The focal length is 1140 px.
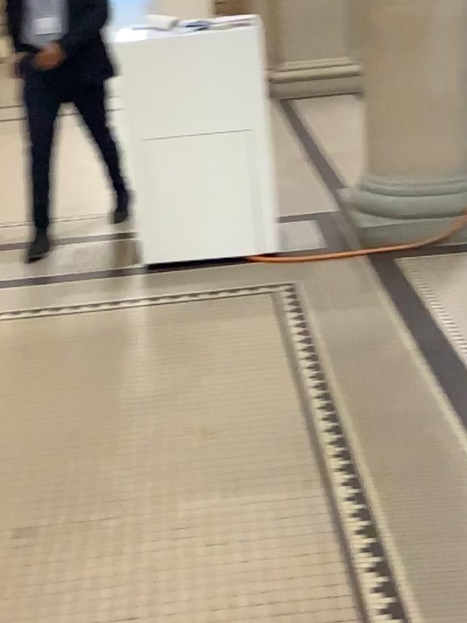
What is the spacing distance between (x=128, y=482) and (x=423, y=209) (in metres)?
2.35

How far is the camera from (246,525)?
9.37 ft

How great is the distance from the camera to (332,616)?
2475 mm

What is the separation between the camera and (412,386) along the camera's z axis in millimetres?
3542

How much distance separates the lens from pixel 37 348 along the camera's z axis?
412 centimetres

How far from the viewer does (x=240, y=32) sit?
465 cm

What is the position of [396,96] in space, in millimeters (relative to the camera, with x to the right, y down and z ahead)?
(692, -911, 4816)

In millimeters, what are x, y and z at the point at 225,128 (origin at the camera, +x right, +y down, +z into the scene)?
(-35, -760, 4714)

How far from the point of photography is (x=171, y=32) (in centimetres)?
463

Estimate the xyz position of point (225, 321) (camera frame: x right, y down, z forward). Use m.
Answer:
(-0.03, 0.04, 4.23)

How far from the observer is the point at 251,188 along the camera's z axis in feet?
15.9

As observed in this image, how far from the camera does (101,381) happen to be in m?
3.79

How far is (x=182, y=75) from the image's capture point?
4645 mm
